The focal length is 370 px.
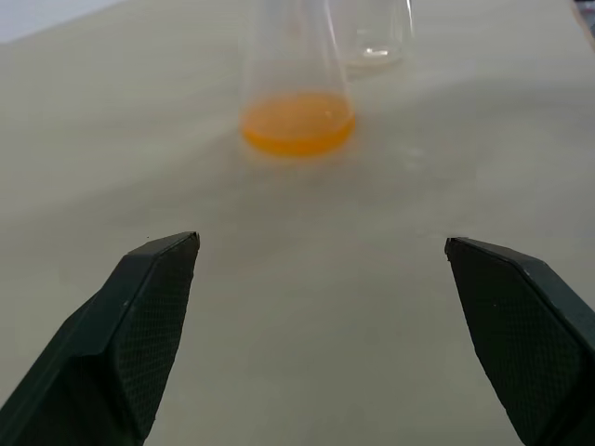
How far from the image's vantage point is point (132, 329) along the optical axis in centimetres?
6.2

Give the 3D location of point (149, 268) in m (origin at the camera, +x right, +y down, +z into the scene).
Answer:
(-0.029, 0.008, 0.070)

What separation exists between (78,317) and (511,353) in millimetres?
81

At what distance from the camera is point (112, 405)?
0.060m

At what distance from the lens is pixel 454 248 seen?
0.097 m

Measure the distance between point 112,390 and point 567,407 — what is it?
7.4 centimetres

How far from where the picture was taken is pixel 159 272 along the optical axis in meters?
0.073

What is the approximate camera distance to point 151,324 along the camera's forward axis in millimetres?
68

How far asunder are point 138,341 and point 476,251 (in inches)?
2.96

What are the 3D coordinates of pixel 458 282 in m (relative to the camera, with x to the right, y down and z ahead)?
(0.042, 0.015, 0.095)

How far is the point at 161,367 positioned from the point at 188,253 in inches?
1.17

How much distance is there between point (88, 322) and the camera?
60 millimetres

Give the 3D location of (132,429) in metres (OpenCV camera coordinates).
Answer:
(-0.029, 0.036, 0.063)

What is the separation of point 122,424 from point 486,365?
0.243 feet

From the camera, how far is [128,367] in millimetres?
61

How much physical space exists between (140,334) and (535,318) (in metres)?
0.071

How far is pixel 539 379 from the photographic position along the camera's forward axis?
0.064m

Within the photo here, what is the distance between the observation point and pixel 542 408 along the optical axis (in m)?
0.063
